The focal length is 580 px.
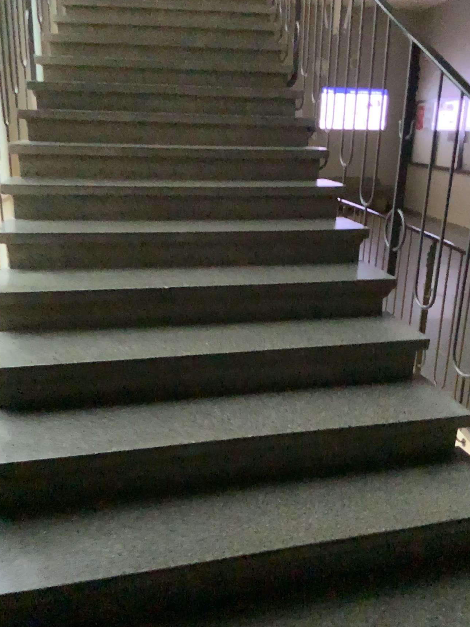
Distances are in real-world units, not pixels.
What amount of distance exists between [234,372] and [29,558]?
871 millimetres

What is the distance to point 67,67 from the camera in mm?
3531

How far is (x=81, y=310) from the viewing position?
86.6 inches

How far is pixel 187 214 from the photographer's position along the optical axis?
268 centimetres

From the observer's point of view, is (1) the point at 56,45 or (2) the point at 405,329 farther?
(1) the point at 56,45

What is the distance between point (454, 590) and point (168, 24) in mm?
3951

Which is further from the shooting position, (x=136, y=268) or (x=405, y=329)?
(x=136, y=268)

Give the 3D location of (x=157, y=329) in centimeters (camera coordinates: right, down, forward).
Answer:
(-29, 6, 216)

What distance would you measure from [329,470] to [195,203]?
1.45m

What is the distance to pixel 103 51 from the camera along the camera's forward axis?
3735 mm

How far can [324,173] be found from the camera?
2994 millimetres

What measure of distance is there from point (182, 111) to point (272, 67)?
81 cm

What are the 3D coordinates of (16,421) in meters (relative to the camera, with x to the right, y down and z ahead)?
(-0.69, 0.34, 1.84)

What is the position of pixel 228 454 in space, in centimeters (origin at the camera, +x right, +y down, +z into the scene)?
(-2, 43, 177)

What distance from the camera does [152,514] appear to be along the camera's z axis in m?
1.63

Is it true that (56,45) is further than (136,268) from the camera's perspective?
Yes

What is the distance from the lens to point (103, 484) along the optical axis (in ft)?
5.65

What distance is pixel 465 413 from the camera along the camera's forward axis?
76.2 inches

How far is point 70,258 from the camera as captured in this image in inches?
94.2

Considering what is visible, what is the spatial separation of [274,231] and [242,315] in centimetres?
50

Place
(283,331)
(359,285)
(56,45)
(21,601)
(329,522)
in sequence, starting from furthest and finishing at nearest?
(56,45)
(359,285)
(283,331)
(329,522)
(21,601)

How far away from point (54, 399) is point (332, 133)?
1.96m

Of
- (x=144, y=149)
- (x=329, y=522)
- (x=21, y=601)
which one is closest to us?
(x=21, y=601)
